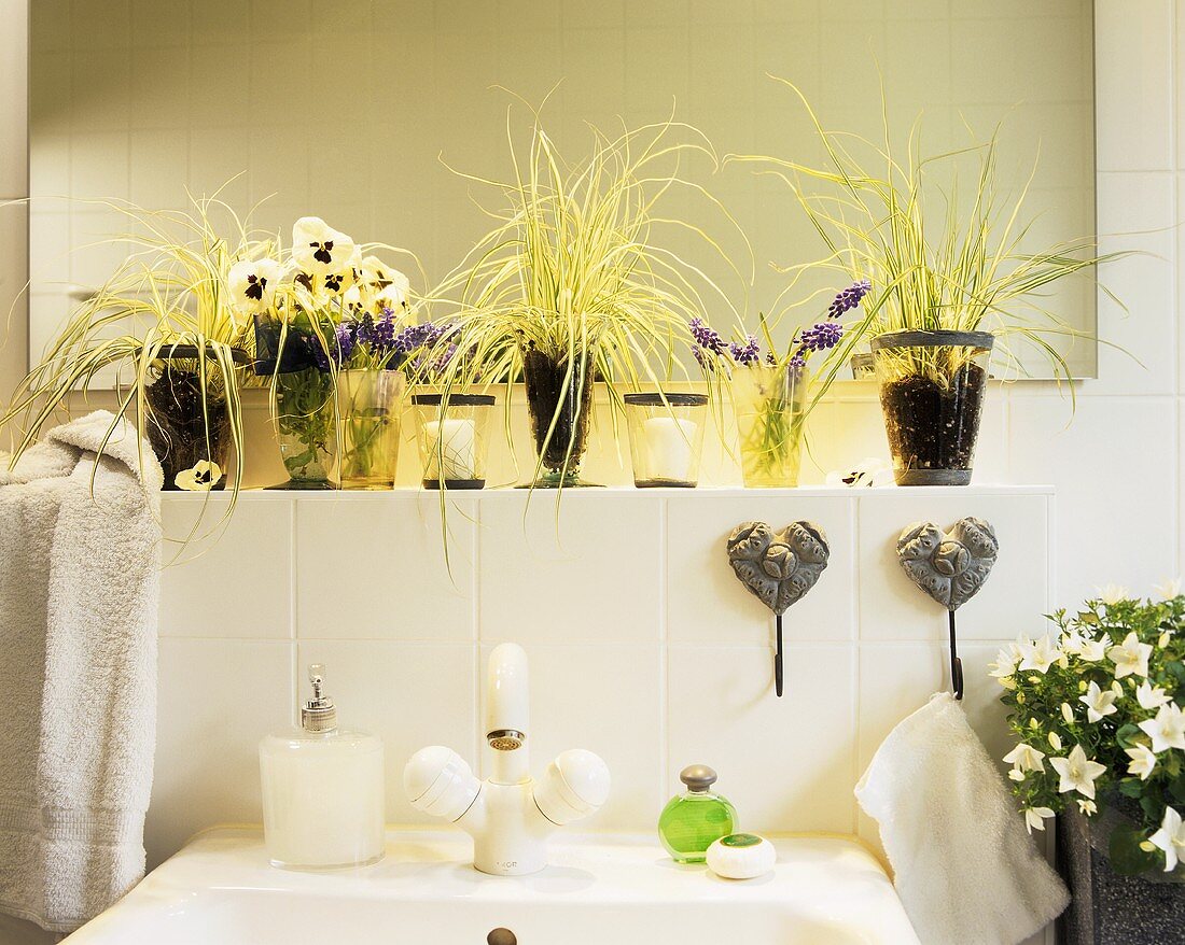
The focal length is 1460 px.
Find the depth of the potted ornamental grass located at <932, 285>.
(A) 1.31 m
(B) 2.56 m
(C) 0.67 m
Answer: A
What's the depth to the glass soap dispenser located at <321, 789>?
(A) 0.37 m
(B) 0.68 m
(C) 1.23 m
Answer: C
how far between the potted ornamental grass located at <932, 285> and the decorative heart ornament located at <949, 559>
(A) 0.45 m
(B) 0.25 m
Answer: B
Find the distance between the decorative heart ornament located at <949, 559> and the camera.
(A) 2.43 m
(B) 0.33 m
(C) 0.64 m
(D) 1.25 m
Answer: D
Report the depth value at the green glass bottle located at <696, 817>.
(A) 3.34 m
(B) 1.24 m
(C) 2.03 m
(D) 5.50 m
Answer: B
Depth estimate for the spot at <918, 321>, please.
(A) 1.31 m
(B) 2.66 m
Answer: A
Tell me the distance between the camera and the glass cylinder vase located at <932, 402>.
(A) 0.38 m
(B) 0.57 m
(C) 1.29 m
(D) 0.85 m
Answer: C
